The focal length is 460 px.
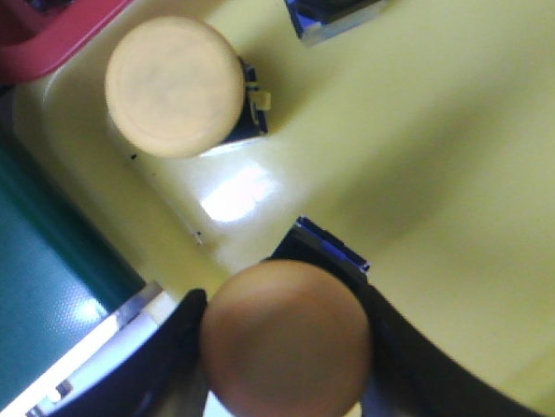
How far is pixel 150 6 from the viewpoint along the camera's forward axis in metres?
0.175

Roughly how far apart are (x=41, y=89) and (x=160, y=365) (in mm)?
138

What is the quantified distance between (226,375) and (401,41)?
0.155 meters

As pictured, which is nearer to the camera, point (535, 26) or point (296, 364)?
point (296, 364)

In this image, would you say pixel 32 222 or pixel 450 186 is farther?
pixel 450 186

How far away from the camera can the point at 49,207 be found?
5.67 inches

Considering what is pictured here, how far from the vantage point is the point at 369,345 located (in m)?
0.094

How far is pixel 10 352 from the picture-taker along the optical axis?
0.142 metres

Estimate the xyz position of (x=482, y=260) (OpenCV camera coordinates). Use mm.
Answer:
(88, 22, 198)

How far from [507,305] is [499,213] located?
4.0 centimetres

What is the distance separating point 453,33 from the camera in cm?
19.1

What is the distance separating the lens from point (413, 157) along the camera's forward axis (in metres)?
0.197

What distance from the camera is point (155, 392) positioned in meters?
0.072

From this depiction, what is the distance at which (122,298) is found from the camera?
141 millimetres

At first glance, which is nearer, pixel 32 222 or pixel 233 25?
pixel 32 222

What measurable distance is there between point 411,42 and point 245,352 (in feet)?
0.498

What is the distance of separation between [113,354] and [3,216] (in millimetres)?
98

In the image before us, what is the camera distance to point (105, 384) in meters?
0.074

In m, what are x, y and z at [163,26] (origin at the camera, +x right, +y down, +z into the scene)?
(-0.031, -0.049, 0.124)

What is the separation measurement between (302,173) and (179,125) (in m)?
0.084

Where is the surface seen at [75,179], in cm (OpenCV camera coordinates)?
(-7.5, -1.1, 17.3)

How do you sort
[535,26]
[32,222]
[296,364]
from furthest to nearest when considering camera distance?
[535,26], [32,222], [296,364]

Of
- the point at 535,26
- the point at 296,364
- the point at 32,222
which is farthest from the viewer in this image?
the point at 535,26
